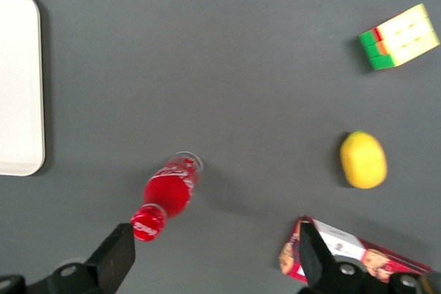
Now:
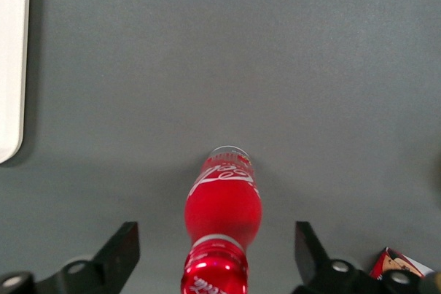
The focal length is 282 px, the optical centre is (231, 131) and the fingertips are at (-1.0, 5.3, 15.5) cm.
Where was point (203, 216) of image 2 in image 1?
[148, 195]
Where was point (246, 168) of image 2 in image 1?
[186, 167]
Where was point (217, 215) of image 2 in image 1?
[155, 195]
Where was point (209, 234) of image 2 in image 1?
[148, 203]
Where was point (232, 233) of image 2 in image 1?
[161, 204]
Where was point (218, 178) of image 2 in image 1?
[161, 175]
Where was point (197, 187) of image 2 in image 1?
[150, 180]
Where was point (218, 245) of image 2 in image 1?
[150, 209]
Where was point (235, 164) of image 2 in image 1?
[177, 165]
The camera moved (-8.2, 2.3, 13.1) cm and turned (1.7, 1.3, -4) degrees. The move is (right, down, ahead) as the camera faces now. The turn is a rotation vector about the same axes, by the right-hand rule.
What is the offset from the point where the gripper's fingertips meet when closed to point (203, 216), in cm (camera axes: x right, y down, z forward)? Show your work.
Match in image 1: (148, 195)
Lens distortion: small
Without the rotation = (148, 195) rotated by (-1.7, -1.3, 4) degrees = (136, 198)
Shift in x = 136 - 203 = -67 px
Pixels from centre = 136 - 231 = -95 px
Depth = (focal length × move right - pixels from centre × move ahead) / shift = (282 × (-8.2) - (-95) × 13.1) / (-67) = (-2312.4 - (-1244.5)) / (-67) = -1067.9 / (-67) = 15.9 cm
Right of the camera = (x - centre x) × depth / focal length = (203 - 231) × 15.9 / 282 = -1.6 cm
Down from the camera = (y - centre y) × depth / focal length = (216 - 131) × 15.9 / 282 = 4.8 cm
From the fingertips = (right, down, depth) - fingertips = (-1.6, 4.8, 15.9) - (-1.0, 5.3, 15.5) = (-0.6, -0.5, 0.4) cm
If I closed now, would that point be between the fingertips? maybe
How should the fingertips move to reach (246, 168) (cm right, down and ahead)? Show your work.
Match in image 1: (186, 167)
Lens distortion: small
Without the rotation = (186, 167) rotated by (-1.7, -1.3, 4) degrees = (177, 172)
Shift in x = 177 - 246 = -69 px
Pixels from centre = 177 - 231 = -54 px
Depth = (focal length × move right - pixels from centre × move ahead) / shift = (282 × (-8.2) - (-54) × 13.1) / (-69) = (-2312.4 - (-707.4)) / (-69) = -1605 / (-69) = 23.3 cm
Right of the camera = (x - centre x) × depth / focal length = (246 - 231) × 23.3 / 282 = 1.2 cm
Down from the camera = (y - centre y) × depth / focal length = (168 - 131) × 23.3 / 282 = 3.1 cm
From the fingertips = (right, down, depth) - fingertips = (1.2, 3.1, 23.3) - (-1.0, 5.3, 15.5) = (2.2, -2.2, 7.8) cm
If I closed now, would that point be between the fingertips? no
